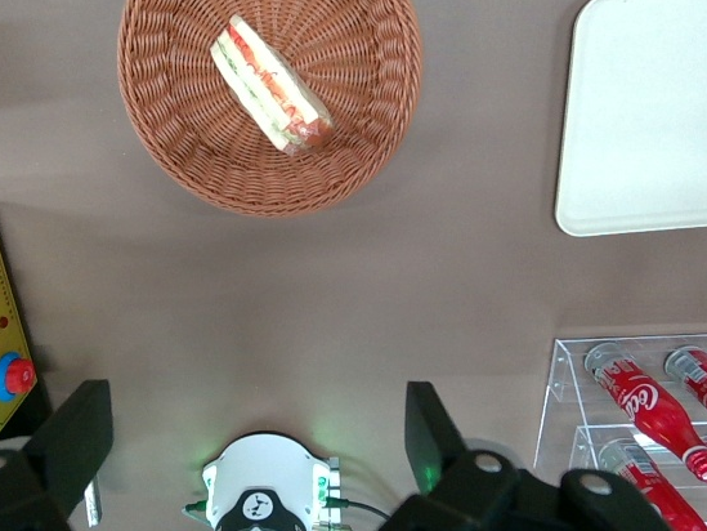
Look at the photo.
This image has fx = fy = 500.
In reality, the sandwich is 5cm wide.
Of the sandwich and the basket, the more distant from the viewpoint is the basket.
